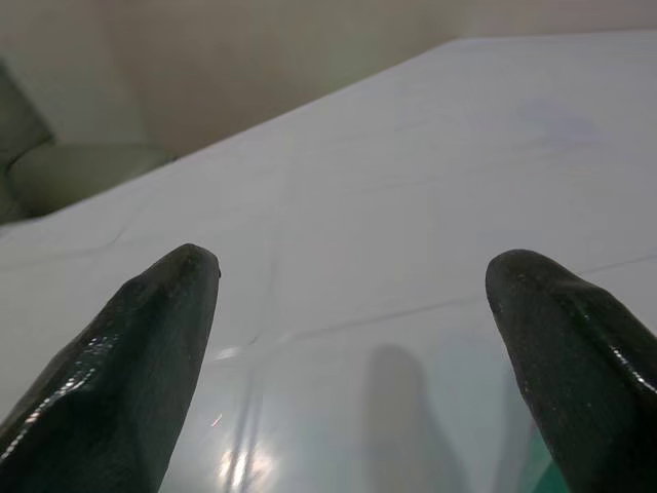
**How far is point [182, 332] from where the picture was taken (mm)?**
77

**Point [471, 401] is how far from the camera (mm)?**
136

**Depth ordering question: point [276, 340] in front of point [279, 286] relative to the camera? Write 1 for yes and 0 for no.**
1

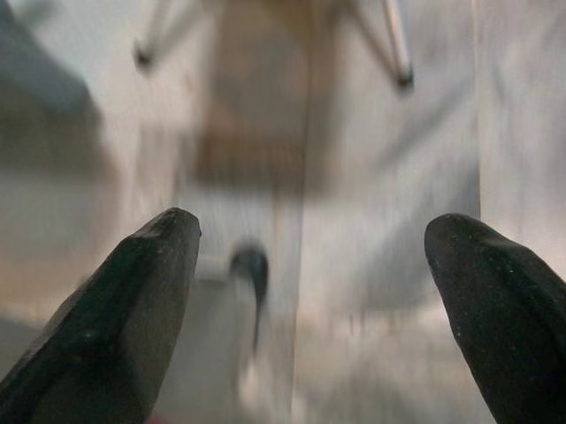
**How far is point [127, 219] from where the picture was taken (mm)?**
651

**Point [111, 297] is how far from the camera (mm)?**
61

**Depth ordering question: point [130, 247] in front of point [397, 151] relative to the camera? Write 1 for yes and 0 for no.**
1

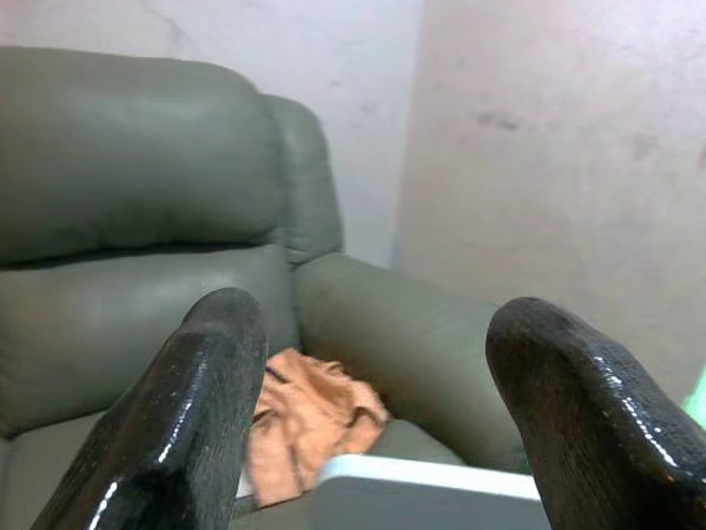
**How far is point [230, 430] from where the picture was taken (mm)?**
74

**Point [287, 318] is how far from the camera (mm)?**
976

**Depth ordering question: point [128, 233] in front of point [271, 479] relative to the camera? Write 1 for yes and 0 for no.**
0

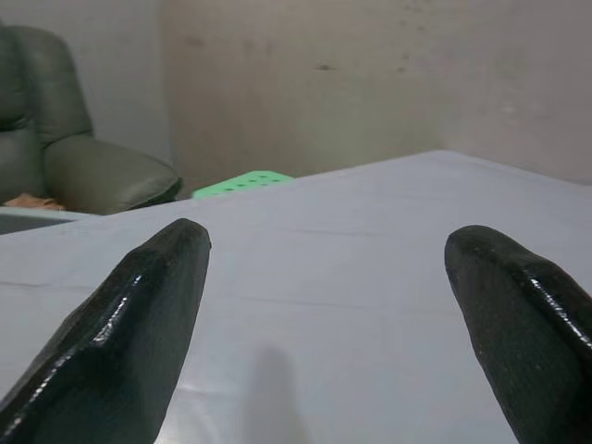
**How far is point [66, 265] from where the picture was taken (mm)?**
265

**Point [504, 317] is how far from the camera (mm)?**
75

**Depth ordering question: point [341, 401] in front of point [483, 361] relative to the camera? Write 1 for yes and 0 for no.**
0

